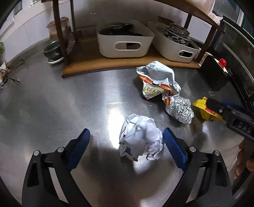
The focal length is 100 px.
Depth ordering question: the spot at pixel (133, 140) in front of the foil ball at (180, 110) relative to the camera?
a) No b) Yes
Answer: b) Yes
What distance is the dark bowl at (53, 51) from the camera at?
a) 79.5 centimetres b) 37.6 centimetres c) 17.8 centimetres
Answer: c) 17.8 centimetres
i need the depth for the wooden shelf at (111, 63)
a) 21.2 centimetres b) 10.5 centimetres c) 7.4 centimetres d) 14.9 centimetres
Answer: a) 21.2 centimetres
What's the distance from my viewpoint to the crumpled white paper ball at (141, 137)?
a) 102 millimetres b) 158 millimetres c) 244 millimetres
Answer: a) 102 millimetres
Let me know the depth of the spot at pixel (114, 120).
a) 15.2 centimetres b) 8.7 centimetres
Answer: a) 15.2 centimetres
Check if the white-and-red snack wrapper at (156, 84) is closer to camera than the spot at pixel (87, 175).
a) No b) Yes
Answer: a) No
